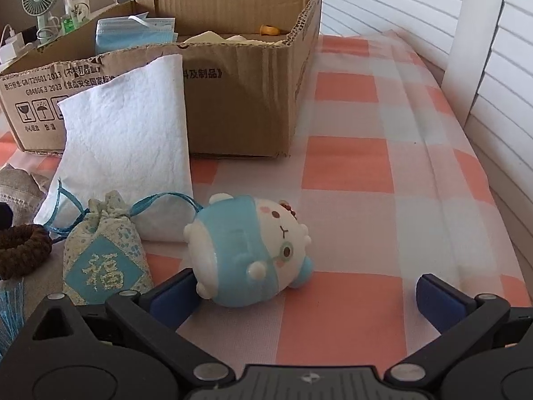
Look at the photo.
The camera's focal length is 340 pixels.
the cardboard box at pixel (x=240, y=89) is the destination; in depth from the camera, the small blue plush goes farther
In image terms, the vertical direction the small blue plush must move to reach the cardboard box at pixel (x=240, y=89) is up.
Left/right direction to push the white cloth at pixel (x=126, y=128) to the small blue plush: right.
Measured along the camera's axes, the move that sends the cardboard box at pixel (x=240, y=89) to where the white cloth at pixel (x=126, y=128) is comes to 7.0 centimeters to the left, 1.8 centimeters down and 0.2 centimeters back.
